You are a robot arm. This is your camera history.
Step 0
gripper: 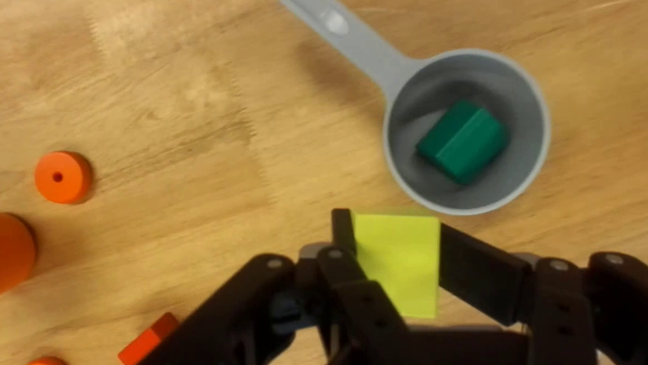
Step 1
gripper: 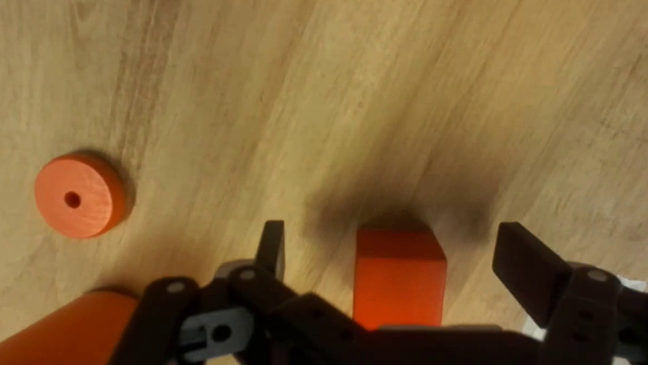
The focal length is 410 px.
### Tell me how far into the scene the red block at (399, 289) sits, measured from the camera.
150 mm.

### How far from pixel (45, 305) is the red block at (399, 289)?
176 mm.

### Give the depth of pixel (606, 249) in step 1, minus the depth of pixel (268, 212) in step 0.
-116 mm.

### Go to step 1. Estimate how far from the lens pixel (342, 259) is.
180 mm.

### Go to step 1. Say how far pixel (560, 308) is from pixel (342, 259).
97 mm.

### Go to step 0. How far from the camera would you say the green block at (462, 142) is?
241 mm.

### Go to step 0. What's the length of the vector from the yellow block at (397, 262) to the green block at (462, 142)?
118 mm.

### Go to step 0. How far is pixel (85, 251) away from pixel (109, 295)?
38 mm.

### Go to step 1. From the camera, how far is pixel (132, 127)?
171 mm.

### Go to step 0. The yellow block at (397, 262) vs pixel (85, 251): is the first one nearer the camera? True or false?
True.

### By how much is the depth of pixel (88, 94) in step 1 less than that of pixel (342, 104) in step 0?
108 mm.

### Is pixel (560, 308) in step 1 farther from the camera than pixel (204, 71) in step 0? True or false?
False.

